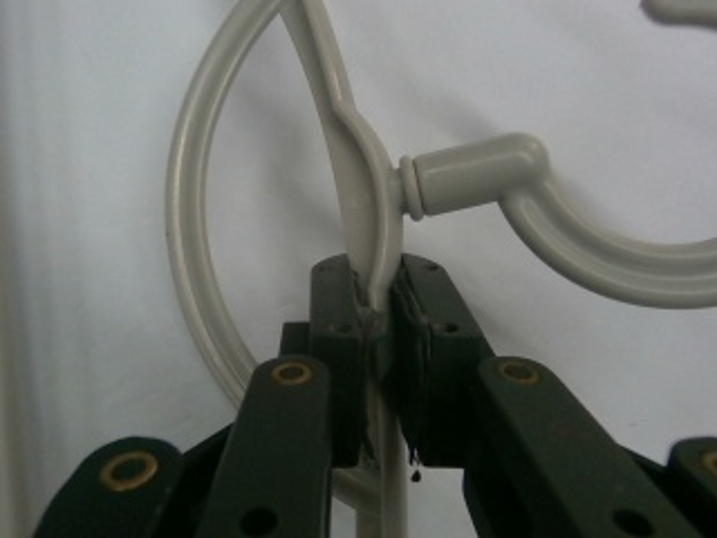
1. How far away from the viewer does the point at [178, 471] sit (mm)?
56 millimeters
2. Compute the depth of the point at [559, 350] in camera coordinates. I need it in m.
0.147 meters
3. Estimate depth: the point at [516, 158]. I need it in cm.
8.5 centimeters
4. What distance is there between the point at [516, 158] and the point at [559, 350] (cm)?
8.2 centimeters
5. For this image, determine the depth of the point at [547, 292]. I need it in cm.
15.0 centimeters
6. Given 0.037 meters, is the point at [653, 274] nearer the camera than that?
No
